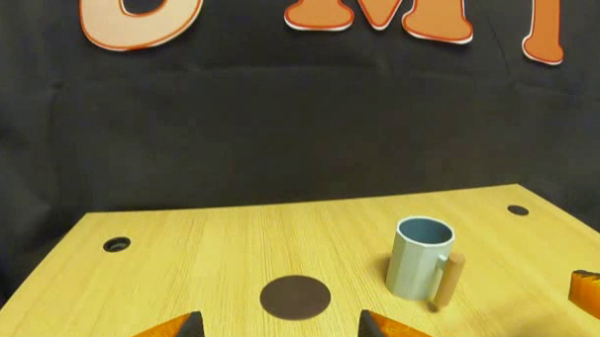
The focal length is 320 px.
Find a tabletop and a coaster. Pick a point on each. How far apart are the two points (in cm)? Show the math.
Tabletop: at (204, 272), depth ≈ 43.7 cm
Coaster: at (295, 297), depth ≈ 38.4 cm
Offset in the image plane ≈ 13.3 cm
Depth offset = 43.7 - 38.4 = 5.3 cm
Straight-line distance = sqrt(offset in the image plane^2 + depth offset^2) = sqrt(13.3^2 + 5.3^2) = 14.3 cm
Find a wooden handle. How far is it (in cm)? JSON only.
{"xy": [448, 280], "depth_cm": 30.3}
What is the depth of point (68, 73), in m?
0.498
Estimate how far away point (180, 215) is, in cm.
60.8
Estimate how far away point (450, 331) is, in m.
0.301
